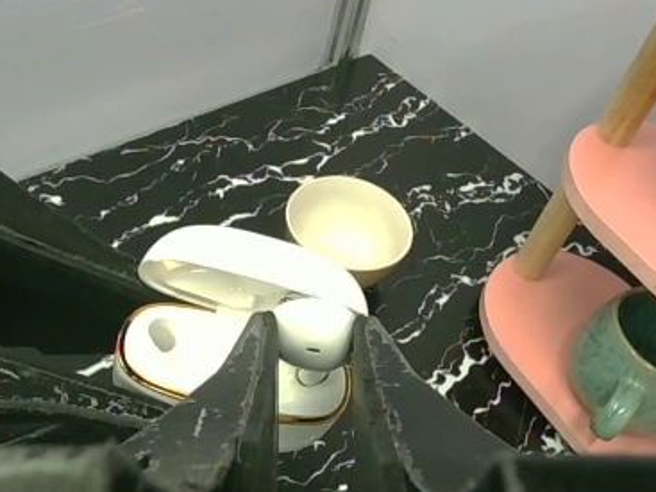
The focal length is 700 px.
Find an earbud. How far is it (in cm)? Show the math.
Position in the image: (315, 328)
Endpoints: (314, 299), (314, 369)
Span in the image = 369 - 299 = 70 px
True span ≈ 1.4 cm
Depth = focal length * true span / span in the image = 700 * 1.4 / 70 = 14.0 cm
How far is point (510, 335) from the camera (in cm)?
61.4
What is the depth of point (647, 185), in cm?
52.3
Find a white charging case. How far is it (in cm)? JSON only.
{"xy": [229, 274], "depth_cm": 15.5}
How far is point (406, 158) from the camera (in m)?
0.802
